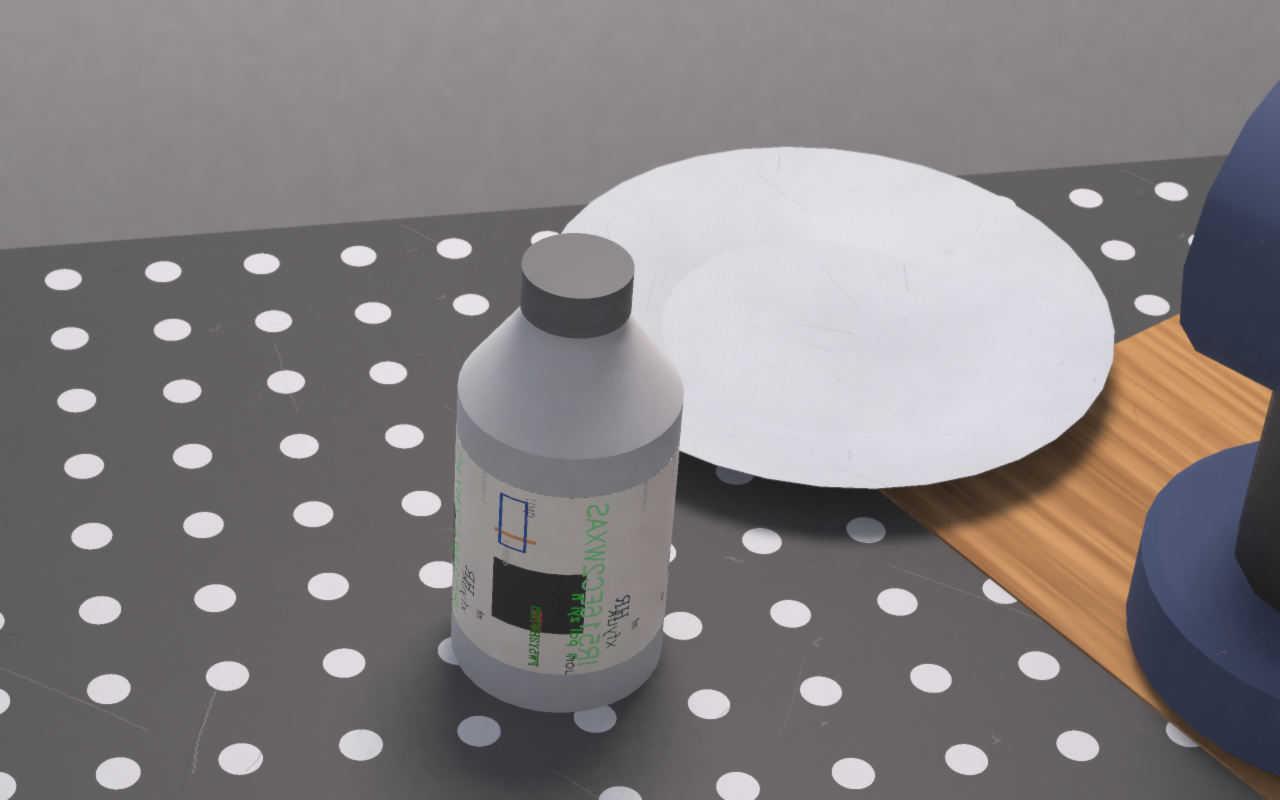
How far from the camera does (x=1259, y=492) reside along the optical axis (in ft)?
2.59

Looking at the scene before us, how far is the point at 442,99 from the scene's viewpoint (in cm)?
130.2

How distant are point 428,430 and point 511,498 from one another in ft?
0.48

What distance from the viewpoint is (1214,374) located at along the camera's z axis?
93.9 centimetres

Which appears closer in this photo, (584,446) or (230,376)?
(584,446)

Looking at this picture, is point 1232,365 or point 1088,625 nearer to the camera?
point 1232,365

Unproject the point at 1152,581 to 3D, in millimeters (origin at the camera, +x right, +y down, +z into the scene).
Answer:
(148, 52, 805)

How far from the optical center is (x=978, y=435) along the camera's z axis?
0.89 metres

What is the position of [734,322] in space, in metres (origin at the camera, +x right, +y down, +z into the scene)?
(0.032, -0.026, 0.939)

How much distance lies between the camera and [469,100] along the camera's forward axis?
51.42 inches

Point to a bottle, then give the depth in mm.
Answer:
[565, 487], 743 mm

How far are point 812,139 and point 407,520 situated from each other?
0.56m

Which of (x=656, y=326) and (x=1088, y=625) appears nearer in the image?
(x=1088, y=625)

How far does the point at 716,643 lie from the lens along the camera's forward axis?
0.82 meters

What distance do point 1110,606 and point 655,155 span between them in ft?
1.82

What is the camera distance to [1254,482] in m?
0.79

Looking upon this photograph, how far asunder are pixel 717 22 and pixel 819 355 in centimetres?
41.7

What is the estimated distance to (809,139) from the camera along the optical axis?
1.36 meters
